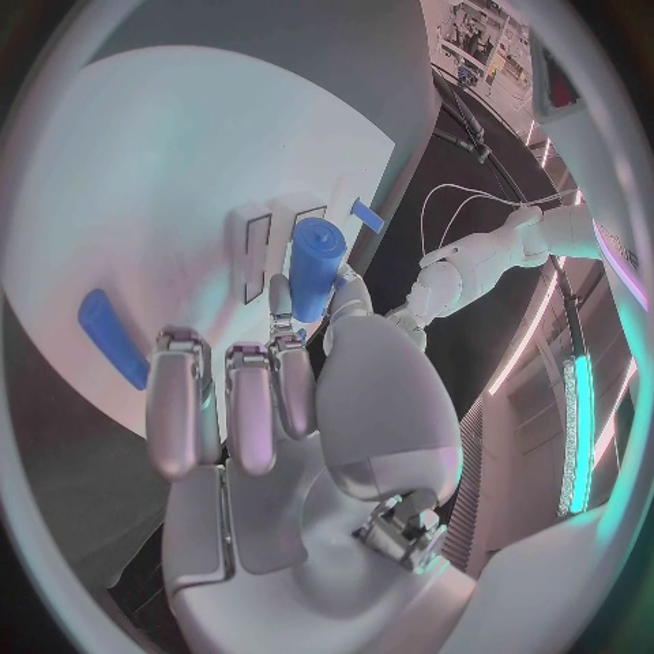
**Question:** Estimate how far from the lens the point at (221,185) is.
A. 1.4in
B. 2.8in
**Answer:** B

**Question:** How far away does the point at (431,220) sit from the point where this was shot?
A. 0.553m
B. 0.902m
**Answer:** A

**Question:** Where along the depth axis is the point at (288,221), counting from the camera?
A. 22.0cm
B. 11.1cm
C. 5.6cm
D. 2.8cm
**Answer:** B

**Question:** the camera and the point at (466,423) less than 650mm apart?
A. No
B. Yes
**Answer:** A

